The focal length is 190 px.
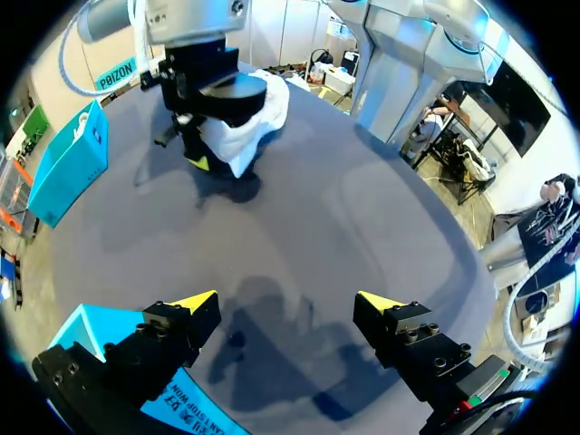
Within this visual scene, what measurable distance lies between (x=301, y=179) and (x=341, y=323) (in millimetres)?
257

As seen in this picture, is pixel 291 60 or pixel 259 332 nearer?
pixel 259 332

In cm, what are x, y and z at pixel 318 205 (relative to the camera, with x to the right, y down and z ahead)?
(5.3, -2.9, 33.2)

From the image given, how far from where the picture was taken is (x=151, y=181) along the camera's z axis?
1.057 feet

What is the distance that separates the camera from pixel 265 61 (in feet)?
6.084

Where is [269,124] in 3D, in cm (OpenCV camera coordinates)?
(-3.6, -18.8, 33.6)

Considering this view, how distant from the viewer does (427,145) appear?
3.922 ft

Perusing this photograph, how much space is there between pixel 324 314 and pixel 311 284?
52 mm

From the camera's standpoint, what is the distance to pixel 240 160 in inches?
11.70

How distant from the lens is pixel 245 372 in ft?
0.674

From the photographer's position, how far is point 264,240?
11.62 inches

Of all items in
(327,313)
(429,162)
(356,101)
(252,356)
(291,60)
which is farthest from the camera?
(291,60)

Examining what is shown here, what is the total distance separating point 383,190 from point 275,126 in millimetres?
262

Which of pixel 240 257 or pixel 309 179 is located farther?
pixel 309 179

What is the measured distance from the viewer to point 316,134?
16.38 inches

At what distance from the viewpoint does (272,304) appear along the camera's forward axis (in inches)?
10.03

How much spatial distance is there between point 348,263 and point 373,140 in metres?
0.343

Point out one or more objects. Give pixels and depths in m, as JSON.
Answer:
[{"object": "sneaker", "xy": [249, 123], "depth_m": 0.261}]
